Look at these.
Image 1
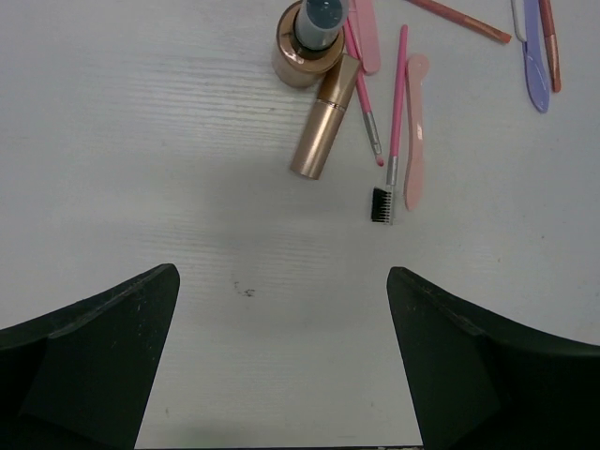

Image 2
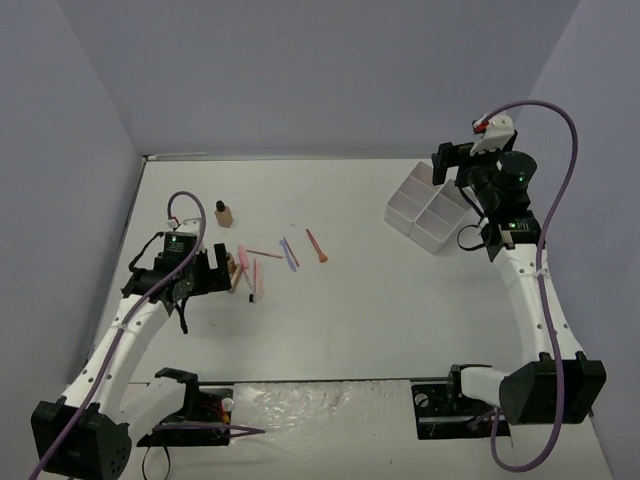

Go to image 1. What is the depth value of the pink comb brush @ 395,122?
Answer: About 25.0 centimetres
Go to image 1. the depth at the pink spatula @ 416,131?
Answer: About 25.4 centimetres
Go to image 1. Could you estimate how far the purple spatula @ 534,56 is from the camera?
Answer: About 25.1 centimetres
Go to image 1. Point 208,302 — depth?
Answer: About 26.4 centimetres
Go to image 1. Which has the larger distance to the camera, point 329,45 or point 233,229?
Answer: Point 233,229
